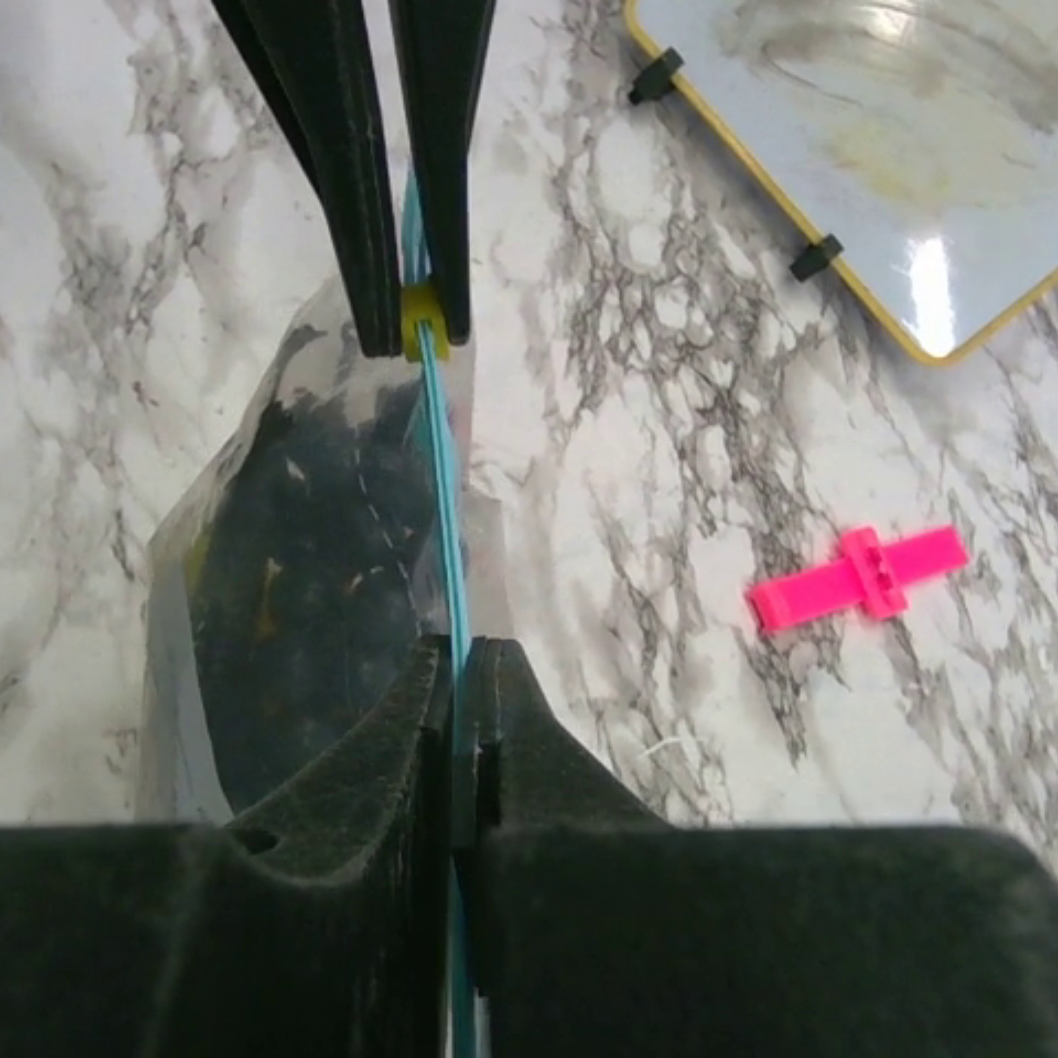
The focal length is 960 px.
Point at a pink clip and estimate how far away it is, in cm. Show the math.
Location: (867, 578)
Endpoints: (840, 540), (879, 619)
Apparent span = √((879 − 840)² + (619 − 540)²) = 88 px
True span ≈ 4.7 cm
Distance from the camera = focal length × true span ÷ apparent span = 960 × 4.7 ÷ 88 = 51.3 cm
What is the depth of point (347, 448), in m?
0.20
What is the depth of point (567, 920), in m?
0.03
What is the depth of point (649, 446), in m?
0.50
